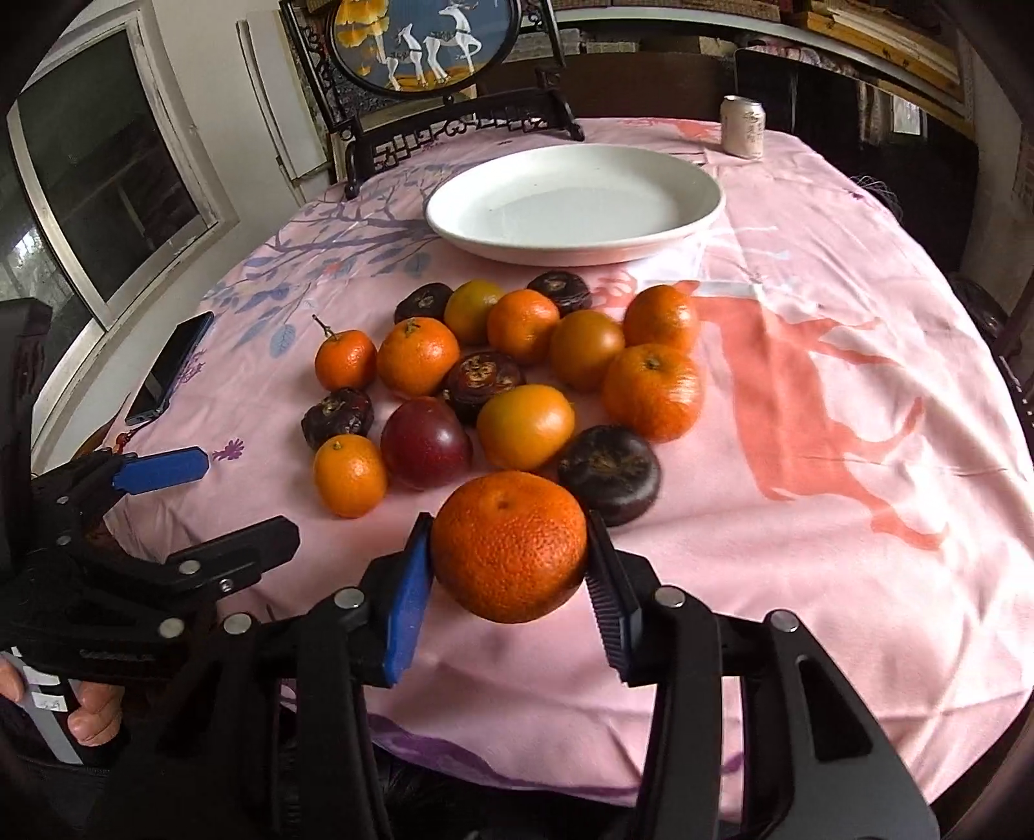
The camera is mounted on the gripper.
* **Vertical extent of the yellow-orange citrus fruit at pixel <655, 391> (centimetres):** 2.6
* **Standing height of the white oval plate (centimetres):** 3.2
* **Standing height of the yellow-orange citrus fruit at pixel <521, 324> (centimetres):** 2.9
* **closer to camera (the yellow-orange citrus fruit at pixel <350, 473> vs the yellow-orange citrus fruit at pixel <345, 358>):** yellow-orange citrus fruit at pixel <350, 473>
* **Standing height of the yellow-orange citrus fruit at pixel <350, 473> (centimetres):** 2.7
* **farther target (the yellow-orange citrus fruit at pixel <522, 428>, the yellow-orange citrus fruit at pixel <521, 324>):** yellow-orange citrus fruit at pixel <521, 324>
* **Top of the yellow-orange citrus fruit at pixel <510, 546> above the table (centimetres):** 5.3
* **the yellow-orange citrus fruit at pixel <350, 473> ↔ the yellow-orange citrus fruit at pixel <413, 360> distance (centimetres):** 6.5
